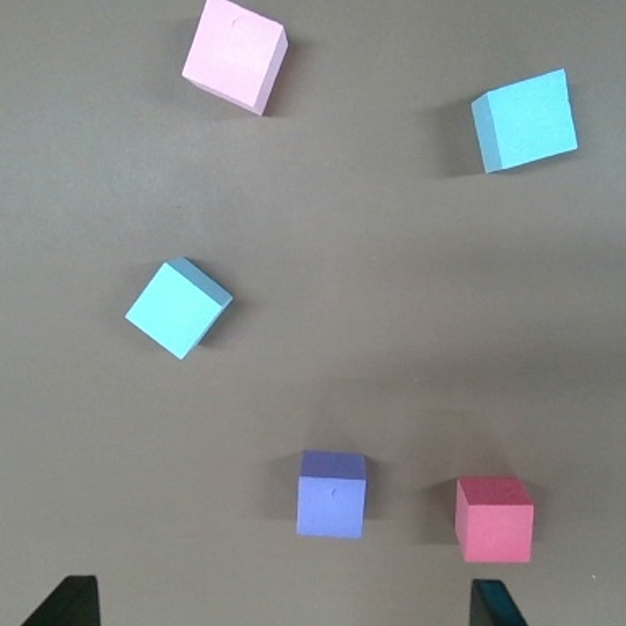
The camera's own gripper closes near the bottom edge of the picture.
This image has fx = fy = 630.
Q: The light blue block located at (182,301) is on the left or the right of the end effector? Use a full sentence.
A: The light blue block located at (182,301) is positioned to the gripper's left.
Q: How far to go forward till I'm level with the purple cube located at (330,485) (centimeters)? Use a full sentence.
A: The axial distance from the jaws to the purple cube located at (330,485) is 40.2cm.
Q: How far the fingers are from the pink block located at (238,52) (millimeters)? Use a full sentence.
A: Distance from the claw tips to the pink block located at (238,52) is estimated at 444mm.
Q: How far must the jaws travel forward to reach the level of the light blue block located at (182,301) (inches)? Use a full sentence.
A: Counting only the direction the gripper points, the light blue block located at (182,301) is ahead of the jaw tips by 14.7in.
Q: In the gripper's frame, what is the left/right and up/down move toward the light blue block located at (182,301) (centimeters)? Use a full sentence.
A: To center the light blue block located at (182,301) on the tool axis, the gripper moves 10.8cm left and 9.4cm up.
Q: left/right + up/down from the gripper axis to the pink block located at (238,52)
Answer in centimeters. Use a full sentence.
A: In the gripper's own frame, pointing the fingers straight at the pink block located at (238,52) calls for a shift of 5.5cm left and 28.1cm up.
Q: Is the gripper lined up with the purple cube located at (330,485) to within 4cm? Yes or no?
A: No.
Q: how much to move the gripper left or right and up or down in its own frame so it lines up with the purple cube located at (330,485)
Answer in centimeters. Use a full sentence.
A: The in-plane displacement from the gripper axis to the purple cube located at (330,485) amounts to 1.6cm right and 7.1cm down.
